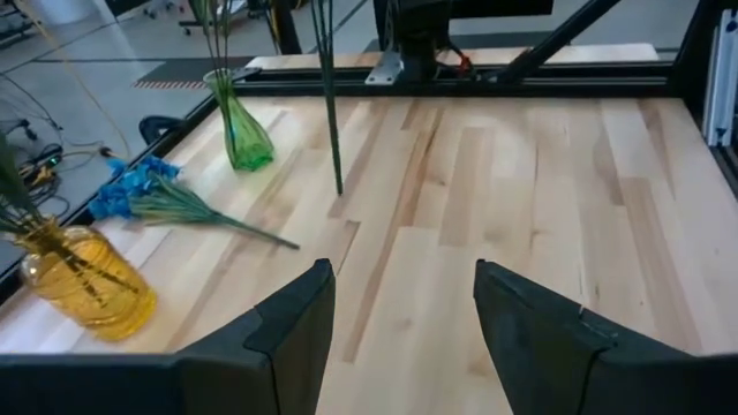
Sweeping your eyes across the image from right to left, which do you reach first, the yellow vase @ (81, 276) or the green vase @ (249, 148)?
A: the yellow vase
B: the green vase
B

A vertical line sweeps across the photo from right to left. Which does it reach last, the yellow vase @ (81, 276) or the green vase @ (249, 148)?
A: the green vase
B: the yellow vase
B

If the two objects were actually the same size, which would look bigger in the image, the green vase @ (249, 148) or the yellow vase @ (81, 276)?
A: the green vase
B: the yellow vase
B

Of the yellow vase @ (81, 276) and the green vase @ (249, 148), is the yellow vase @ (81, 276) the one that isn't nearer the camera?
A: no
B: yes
A

